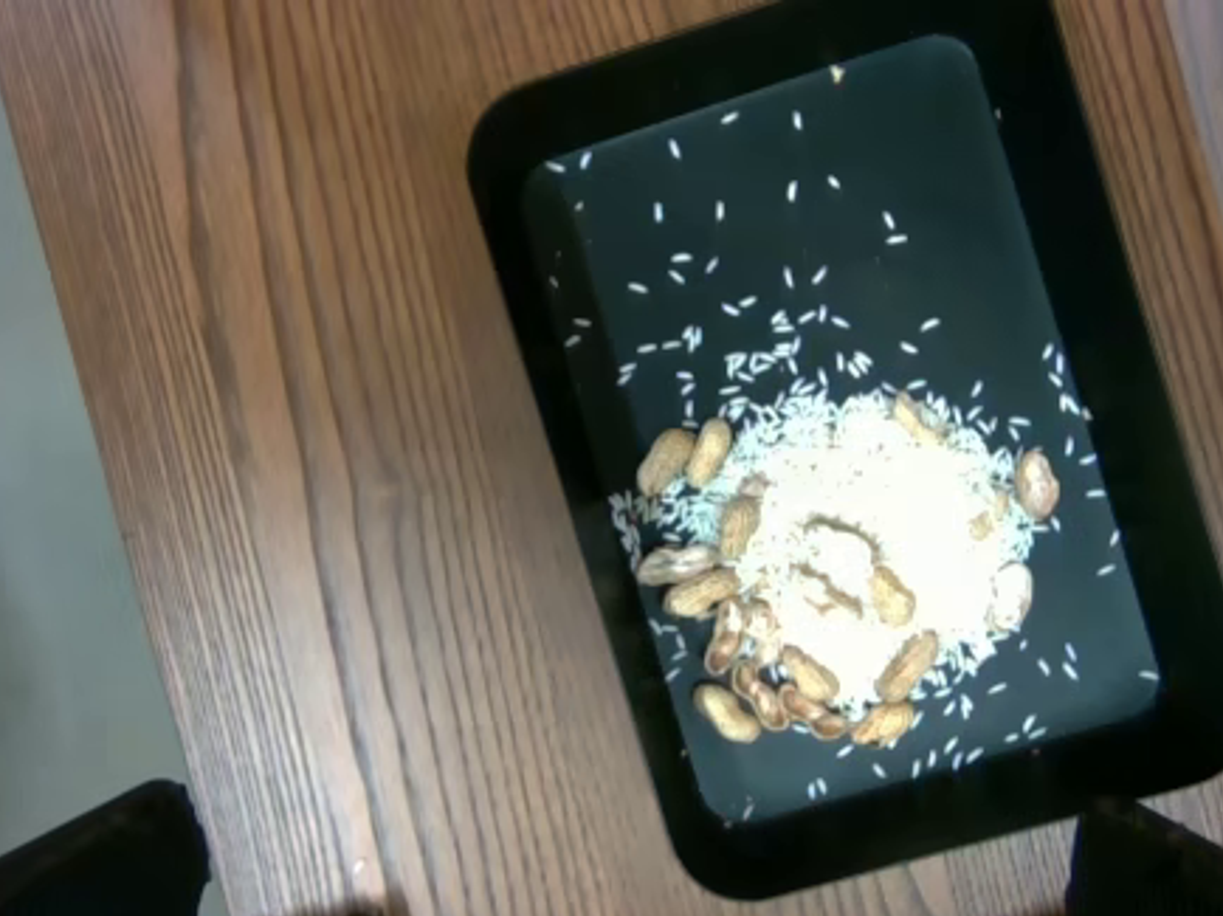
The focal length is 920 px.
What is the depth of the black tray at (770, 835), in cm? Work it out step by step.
Physical size ≈ 19.4 cm
Edge pixels: (573, 516), (1148, 345)
Size in pixels = √((1148 − 573)² + (516 − 345)²) = 600 px
Distance = focal length × physical size / size in pixels = 920 × 19.4 / 600 = 29.7 cm
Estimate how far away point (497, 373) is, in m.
0.33
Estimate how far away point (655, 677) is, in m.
0.33
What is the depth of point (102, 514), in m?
1.15
